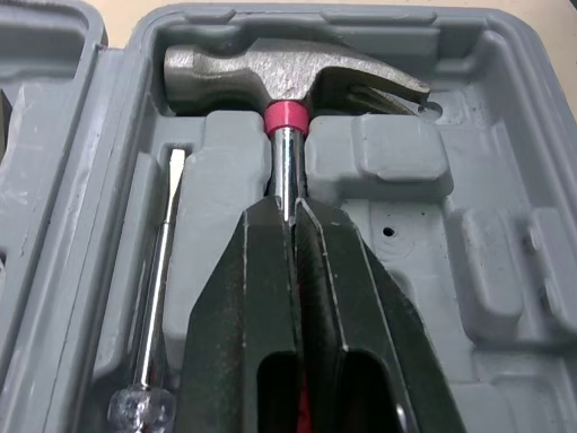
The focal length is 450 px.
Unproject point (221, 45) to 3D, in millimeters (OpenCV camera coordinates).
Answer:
(-18, -47, 121)

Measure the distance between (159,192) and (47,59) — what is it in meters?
0.063

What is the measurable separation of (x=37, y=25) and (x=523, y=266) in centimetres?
14.0

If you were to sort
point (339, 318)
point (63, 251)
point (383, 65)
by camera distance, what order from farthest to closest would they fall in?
point (383, 65)
point (63, 251)
point (339, 318)

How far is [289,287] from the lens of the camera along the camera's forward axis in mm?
66

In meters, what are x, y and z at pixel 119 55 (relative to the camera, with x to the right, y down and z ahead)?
(-0.046, -0.044, 0.118)

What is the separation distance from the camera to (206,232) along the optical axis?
9.7 centimetres

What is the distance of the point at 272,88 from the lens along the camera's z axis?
0.116m

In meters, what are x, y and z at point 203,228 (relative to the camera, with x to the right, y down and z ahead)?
(-0.019, 0.003, 0.097)

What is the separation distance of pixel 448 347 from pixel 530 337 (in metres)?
0.017

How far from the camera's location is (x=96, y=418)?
3.16 inches

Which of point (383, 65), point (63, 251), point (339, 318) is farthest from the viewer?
point (383, 65)

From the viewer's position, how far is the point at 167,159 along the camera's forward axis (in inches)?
4.36

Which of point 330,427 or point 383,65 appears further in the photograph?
point 383,65

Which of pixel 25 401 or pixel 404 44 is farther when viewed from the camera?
pixel 404 44

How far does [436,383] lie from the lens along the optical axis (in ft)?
0.188

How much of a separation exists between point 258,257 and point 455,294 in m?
0.052

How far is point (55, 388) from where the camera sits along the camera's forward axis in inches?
2.94

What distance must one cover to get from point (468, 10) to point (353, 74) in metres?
0.041

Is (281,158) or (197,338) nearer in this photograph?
(197,338)

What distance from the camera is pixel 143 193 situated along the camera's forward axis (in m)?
0.100

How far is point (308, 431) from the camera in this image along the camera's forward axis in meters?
0.072
